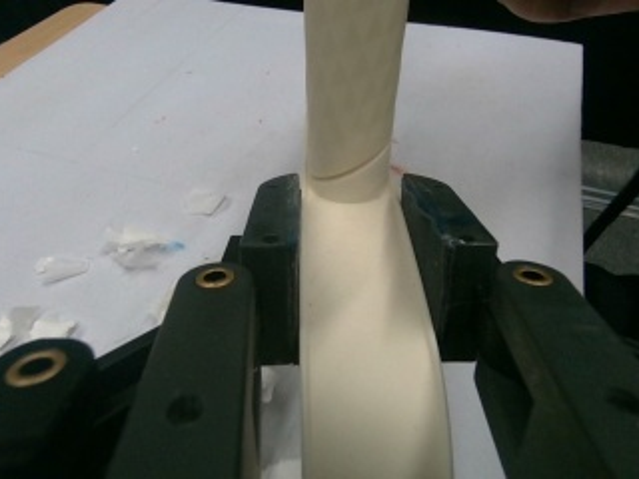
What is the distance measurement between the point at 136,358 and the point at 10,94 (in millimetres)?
422

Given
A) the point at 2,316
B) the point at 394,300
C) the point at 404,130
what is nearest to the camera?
the point at 394,300

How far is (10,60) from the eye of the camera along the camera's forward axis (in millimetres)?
464

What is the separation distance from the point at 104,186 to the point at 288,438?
0.214 metres

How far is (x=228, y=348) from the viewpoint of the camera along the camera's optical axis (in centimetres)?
6.1

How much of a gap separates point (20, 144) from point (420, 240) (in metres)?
0.357

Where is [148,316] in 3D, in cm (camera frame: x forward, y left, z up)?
(23.2, 9.1, -4.1)

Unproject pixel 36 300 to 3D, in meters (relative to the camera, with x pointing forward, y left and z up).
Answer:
(0.242, 0.157, -0.034)

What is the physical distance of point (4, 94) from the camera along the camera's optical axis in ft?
1.262

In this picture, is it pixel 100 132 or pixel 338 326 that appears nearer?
pixel 338 326

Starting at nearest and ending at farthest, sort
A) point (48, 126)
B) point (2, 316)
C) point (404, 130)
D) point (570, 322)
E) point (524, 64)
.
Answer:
point (570, 322)
point (2, 316)
point (404, 130)
point (48, 126)
point (524, 64)

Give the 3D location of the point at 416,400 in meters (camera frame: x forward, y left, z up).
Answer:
(0.075, -0.017, -0.028)

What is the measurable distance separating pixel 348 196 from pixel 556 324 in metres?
0.061

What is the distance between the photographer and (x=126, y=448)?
0.047m

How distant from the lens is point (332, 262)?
0.321 feet

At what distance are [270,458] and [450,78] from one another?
32.8cm

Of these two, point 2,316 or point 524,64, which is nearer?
point 2,316

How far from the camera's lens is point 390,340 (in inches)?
3.23

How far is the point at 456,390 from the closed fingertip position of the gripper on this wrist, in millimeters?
130

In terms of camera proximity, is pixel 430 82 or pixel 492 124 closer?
pixel 492 124

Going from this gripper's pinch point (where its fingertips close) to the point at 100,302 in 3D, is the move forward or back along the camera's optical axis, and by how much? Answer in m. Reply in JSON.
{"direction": "forward", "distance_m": 0.132}

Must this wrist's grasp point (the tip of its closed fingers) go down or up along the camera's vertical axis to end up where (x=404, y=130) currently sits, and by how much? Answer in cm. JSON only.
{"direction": "up", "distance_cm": 7.8}

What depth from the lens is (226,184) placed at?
0.296 m

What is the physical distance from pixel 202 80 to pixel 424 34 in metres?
0.221

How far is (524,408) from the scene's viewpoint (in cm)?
7.0

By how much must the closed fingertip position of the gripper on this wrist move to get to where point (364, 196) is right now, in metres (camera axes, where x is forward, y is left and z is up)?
(0.005, -0.005, 0.007)

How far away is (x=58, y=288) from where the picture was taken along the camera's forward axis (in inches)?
9.71
